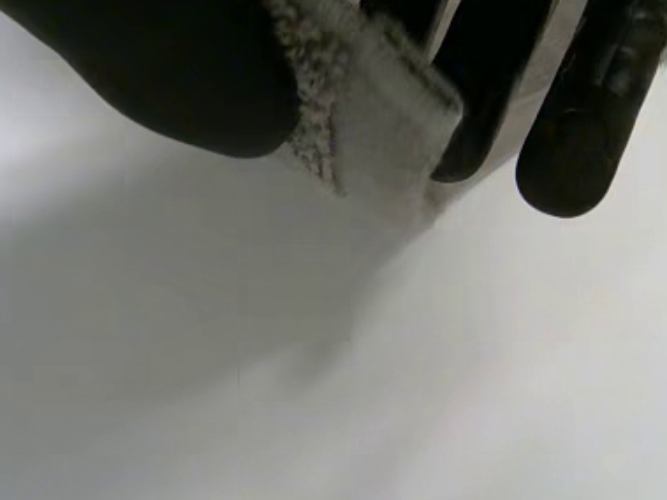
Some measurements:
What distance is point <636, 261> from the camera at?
approximately 31.6 centimetres
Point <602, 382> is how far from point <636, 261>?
approximately 6.4 centimetres
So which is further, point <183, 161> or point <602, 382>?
point <602, 382>
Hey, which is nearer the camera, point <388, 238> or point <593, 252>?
point <388, 238>
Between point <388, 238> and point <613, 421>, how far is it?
approximately 12.2 centimetres
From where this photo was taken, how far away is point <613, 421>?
approximately 28.4 centimetres
